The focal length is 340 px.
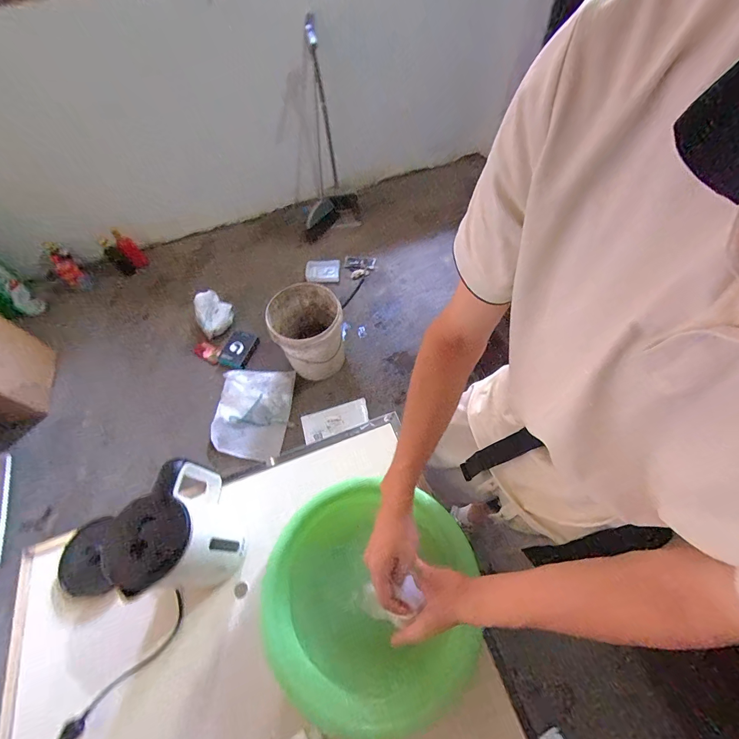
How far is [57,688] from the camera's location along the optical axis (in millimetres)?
538

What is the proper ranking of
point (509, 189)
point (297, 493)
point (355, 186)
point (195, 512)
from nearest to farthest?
point (509, 189), point (195, 512), point (297, 493), point (355, 186)

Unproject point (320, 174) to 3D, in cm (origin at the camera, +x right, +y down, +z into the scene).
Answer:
(-19.2, -76.6, 135.1)

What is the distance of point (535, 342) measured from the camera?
12.41 inches

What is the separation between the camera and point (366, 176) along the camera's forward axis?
152.6 cm

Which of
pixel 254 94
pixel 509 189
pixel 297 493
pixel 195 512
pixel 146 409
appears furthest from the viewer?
pixel 146 409

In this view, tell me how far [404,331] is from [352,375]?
29.7 centimetres

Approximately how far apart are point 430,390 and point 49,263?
61.76 inches

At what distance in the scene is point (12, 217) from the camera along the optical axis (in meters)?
1.147

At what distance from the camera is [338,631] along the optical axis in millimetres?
538

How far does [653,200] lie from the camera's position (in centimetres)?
18.4

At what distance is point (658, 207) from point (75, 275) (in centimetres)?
177.2

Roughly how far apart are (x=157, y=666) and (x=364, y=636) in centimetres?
33.5

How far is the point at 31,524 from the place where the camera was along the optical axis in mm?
1119

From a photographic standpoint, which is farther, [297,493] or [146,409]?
[146,409]

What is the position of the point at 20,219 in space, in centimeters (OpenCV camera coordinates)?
(-117.3, -50.3, 115.7)

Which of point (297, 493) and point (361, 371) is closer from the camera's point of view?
point (297, 493)

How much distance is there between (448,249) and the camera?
1497mm

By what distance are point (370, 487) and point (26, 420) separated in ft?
4.360

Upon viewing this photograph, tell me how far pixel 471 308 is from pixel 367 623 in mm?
512

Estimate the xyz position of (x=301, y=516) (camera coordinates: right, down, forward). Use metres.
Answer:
(-0.114, 0.250, 0.583)

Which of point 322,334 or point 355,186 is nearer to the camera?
point 322,334

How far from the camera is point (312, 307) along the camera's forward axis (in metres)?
1.207
